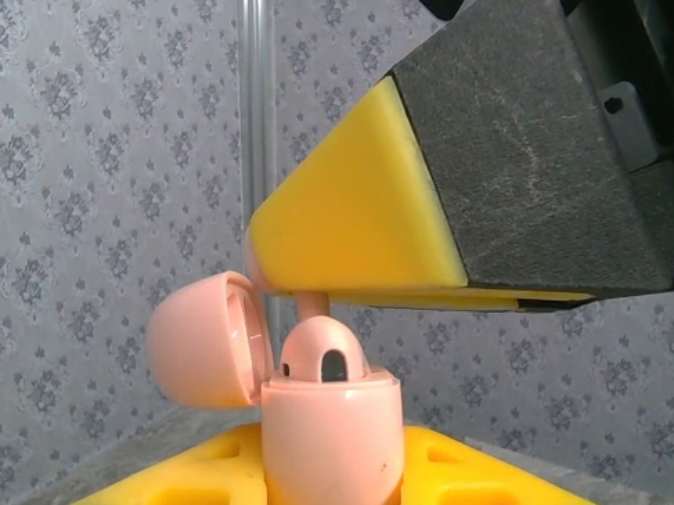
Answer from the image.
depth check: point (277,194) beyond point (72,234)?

No

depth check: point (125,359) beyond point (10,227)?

Yes

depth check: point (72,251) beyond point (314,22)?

No

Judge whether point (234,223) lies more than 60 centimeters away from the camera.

Yes

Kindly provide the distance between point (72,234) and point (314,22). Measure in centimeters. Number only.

44.1

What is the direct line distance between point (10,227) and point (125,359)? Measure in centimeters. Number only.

23.0

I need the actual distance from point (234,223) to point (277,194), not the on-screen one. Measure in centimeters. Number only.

77.1

